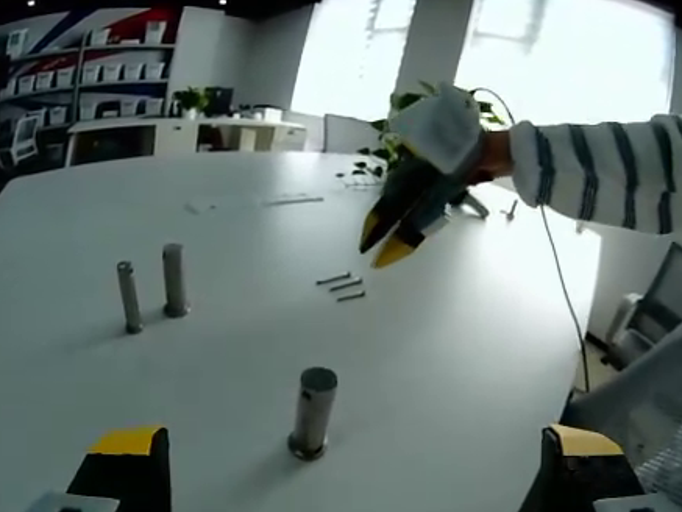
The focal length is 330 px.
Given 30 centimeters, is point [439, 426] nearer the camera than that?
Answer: Yep
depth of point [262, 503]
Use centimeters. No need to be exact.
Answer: About 14 centimeters
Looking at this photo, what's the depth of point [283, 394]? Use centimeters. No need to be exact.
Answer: About 22 centimeters
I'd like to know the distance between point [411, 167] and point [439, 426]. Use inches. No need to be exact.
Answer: About 10 inches
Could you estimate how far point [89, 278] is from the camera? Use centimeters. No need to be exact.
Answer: About 29 centimeters
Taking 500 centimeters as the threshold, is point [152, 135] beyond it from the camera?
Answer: Nope
